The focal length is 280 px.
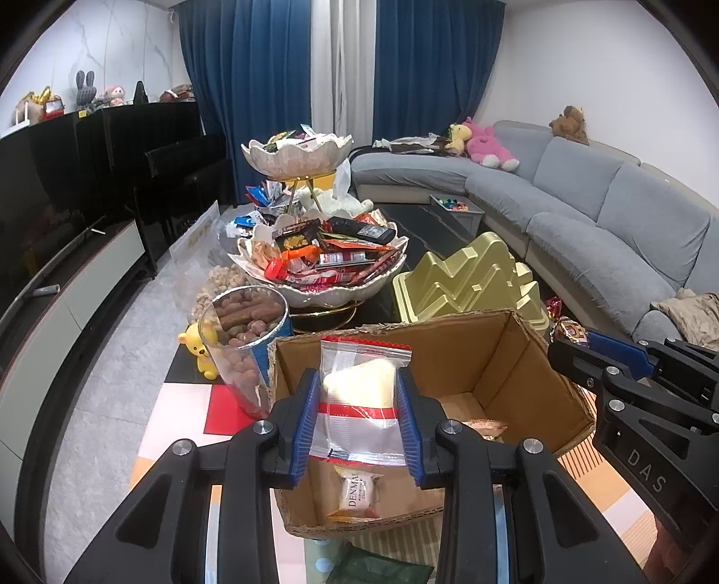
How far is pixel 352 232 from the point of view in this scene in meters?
0.461

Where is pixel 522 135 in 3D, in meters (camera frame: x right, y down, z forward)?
(1.385, -1.414, 1.672)

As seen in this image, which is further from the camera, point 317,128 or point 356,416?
point 317,128

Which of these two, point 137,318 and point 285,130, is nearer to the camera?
point 137,318

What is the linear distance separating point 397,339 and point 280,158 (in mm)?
315

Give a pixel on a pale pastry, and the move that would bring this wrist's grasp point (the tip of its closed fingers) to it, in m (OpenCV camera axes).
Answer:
(364, 395), offset (0.004, 0.003, -0.018)

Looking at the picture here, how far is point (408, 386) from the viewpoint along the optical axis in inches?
4.03

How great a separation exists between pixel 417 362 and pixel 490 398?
0.394 feet

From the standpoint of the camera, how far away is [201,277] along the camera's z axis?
0.376 meters

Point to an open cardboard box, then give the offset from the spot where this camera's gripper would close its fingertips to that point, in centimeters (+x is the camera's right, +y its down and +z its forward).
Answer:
(517, 373), offset (16.7, 3.6, 11.6)

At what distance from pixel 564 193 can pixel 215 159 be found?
263.3cm

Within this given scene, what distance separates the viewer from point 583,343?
113mm

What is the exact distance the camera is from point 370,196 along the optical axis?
1.705 metres

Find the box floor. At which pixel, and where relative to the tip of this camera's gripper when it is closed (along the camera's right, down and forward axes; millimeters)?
(412, 493), offset (59, 161, 107)

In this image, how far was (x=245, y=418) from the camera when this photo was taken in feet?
1.026

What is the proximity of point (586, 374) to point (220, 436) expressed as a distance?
0.365 metres

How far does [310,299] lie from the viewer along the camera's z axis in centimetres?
35.1

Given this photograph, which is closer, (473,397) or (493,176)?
(473,397)

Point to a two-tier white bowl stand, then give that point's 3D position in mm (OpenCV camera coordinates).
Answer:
(323,265), at (-46, -55, 380)

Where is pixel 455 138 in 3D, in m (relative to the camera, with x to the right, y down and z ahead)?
(0.868, -1.469, 1.994)

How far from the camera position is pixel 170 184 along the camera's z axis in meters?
1.327
